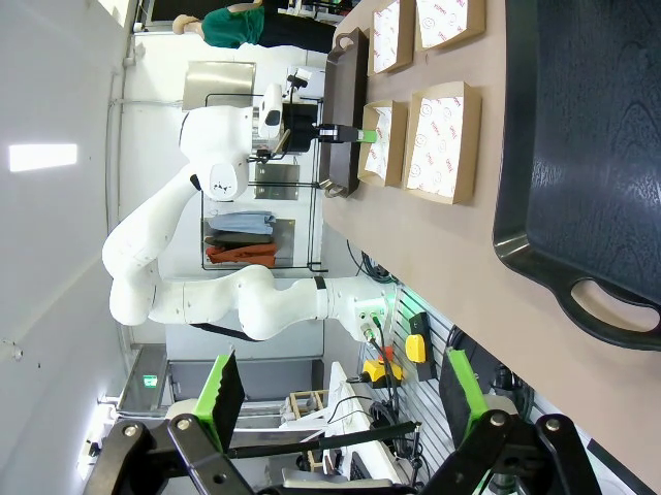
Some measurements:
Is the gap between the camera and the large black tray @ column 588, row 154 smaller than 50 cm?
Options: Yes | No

Yes

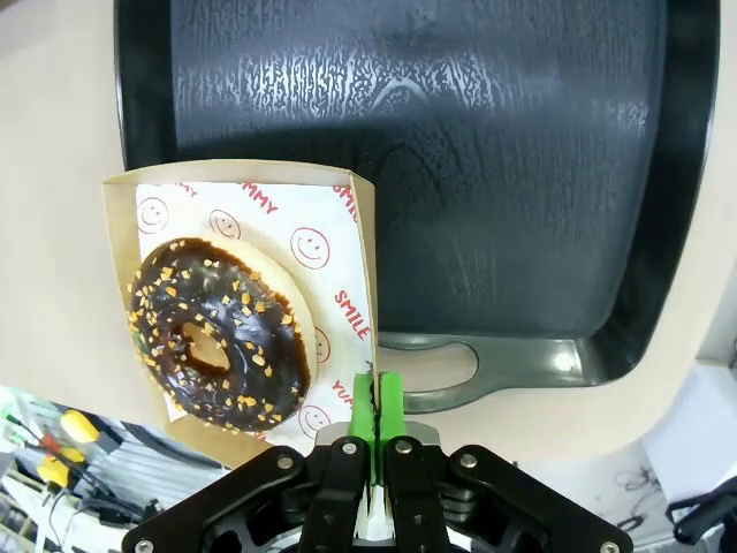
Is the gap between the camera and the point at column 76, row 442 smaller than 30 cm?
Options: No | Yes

No

